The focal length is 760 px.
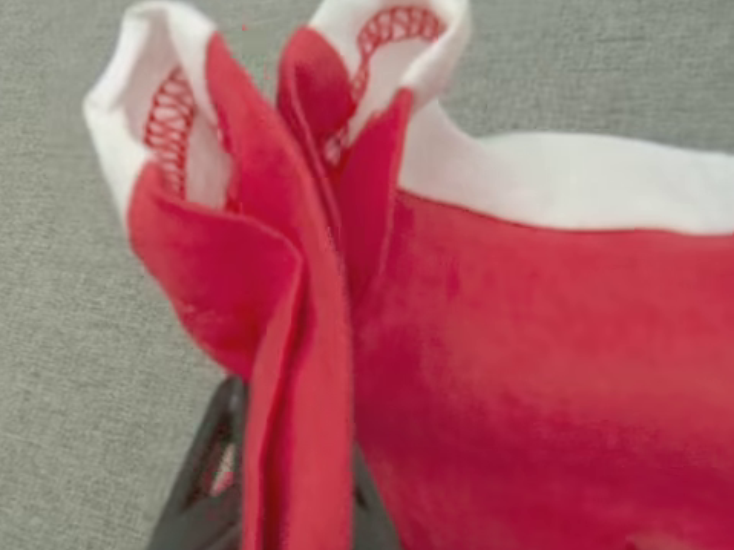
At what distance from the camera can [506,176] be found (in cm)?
18.5

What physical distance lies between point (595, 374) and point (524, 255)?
31 millimetres

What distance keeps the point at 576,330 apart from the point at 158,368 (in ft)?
0.340

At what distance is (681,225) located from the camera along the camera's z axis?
16.9 cm

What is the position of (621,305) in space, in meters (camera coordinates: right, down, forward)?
(0.048, 0.006, 0.157)

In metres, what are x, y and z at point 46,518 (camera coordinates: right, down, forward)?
(-0.083, 0.064, 0.185)

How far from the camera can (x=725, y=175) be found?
0.573ft

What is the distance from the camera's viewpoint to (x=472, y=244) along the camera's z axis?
17.0 centimetres

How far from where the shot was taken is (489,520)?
13.7 centimetres

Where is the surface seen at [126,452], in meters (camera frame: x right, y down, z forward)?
(-0.061, 0.046, 0.186)

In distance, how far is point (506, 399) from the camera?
0.493 ft

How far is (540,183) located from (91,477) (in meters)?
0.131

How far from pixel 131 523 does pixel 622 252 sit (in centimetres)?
12.8

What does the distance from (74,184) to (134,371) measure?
74 mm

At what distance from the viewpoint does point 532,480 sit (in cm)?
14.0

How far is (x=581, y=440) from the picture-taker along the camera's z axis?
0.141m

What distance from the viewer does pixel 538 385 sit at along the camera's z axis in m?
0.150
